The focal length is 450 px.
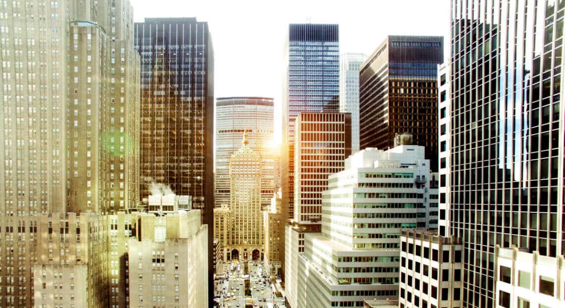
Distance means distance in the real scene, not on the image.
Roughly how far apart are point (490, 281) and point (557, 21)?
3733cm

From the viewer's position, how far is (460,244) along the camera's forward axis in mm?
74500

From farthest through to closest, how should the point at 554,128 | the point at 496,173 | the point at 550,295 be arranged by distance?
the point at 496,173 → the point at 554,128 → the point at 550,295

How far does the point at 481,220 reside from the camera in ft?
230

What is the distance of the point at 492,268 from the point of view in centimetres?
6675

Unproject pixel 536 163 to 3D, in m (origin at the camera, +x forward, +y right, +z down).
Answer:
(59.03, 33.44, 1.30)

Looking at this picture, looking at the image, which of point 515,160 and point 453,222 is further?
point 453,222

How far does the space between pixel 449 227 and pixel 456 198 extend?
17.7ft

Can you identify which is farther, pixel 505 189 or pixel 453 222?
pixel 453 222

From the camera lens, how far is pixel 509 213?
6397 centimetres

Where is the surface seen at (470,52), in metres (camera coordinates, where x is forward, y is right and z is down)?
(74.81, 31.24, -16.92)

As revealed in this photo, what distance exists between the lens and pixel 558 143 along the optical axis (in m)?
55.0

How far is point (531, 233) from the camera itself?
5906cm

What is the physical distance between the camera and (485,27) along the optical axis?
7081 cm

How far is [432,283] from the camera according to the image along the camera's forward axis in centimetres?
7562

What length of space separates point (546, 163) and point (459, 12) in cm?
3415

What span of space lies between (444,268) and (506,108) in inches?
1079

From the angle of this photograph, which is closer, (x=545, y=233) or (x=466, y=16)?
(x=545, y=233)

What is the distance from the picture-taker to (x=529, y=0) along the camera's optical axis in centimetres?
6119

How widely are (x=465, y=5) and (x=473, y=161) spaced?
1067 inches

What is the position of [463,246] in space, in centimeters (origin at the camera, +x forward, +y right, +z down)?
(7425, 2986, 1524)

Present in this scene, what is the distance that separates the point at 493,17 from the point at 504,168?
2341 cm

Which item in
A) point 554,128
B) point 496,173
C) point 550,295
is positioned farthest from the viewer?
point 496,173
